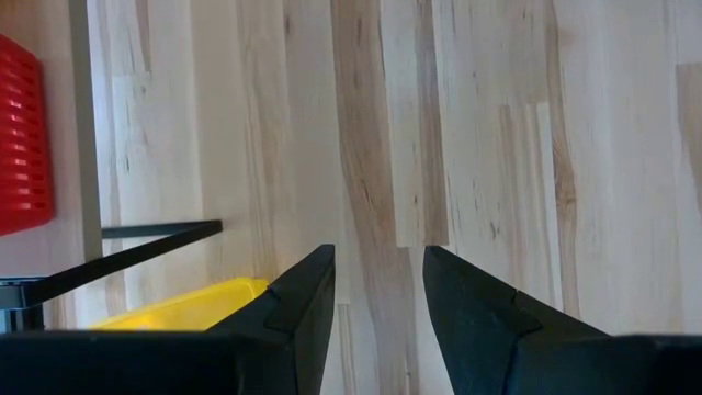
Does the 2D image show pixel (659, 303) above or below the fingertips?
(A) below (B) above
A
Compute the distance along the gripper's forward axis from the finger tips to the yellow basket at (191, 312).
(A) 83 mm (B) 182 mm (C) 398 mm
B
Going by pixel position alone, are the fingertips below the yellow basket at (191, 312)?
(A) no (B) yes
A
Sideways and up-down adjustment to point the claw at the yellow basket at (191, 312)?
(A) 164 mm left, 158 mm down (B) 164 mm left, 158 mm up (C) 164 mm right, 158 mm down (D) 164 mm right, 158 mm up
A
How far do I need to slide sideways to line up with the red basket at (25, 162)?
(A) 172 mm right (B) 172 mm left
B
